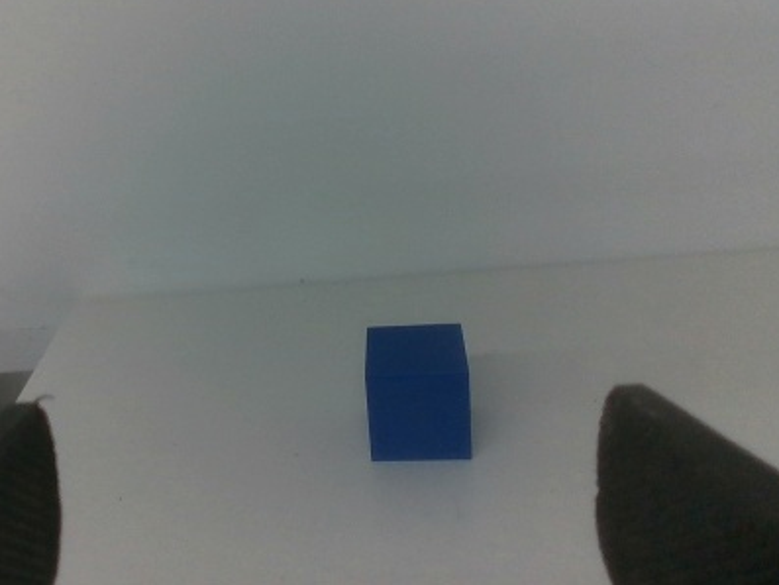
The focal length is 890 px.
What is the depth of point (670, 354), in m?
0.517
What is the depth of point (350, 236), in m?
0.635
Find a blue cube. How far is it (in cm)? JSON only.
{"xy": [418, 360], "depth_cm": 43.8}
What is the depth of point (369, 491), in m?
0.431
